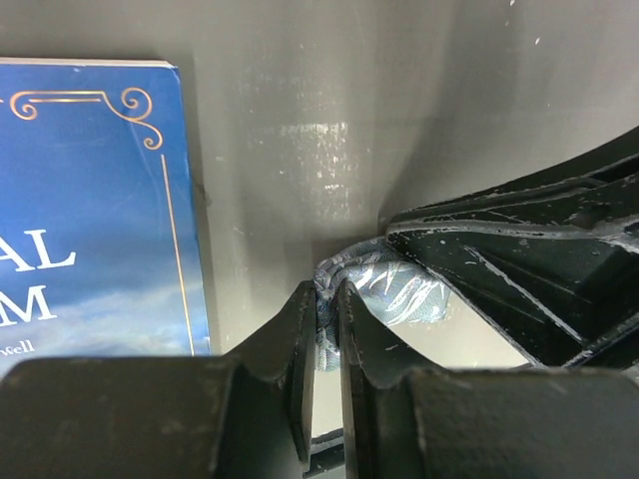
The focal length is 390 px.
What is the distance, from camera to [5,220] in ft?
0.348

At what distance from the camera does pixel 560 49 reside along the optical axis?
157 millimetres

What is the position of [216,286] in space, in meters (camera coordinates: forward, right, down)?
(0.154, -0.043, 0.018)

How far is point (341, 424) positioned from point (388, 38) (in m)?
0.210

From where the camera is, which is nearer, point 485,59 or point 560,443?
point 560,443

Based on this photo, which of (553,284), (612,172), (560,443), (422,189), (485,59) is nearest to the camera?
(560,443)

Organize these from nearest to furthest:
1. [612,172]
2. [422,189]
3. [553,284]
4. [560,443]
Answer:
1. [560,443]
2. [612,172]
3. [553,284]
4. [422,189]

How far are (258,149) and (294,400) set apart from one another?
0.091 meters

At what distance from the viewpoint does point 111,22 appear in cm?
10.1

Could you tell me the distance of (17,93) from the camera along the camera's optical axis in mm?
93

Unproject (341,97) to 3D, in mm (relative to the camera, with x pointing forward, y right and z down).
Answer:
(134, 6, -49)

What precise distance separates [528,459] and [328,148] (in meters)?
0.124

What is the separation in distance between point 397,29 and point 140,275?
0.390ft

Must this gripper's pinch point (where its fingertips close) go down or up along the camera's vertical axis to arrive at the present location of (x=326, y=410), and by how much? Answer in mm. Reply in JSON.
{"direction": "down", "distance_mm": 79}

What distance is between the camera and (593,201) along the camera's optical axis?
10.2cm

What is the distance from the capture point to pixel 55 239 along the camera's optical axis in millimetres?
113

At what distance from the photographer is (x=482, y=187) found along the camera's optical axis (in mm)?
179

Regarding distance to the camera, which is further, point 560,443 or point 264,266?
point 264,266

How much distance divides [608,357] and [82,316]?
163 millimetres

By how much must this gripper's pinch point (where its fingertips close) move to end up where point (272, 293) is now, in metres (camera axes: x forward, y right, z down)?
(0.016, -0.023, 0.004)

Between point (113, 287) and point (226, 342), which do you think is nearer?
point (113, 287)

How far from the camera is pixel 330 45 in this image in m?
0.124

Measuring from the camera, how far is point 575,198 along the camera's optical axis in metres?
0.108

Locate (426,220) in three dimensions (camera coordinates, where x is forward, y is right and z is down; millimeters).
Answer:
(145, 38, -7)

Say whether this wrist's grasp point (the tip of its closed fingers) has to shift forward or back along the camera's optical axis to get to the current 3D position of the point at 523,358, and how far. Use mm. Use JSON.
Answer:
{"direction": "forward", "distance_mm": 128}

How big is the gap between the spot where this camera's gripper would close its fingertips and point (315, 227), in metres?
0.026

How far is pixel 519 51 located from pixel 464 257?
85 millimetres
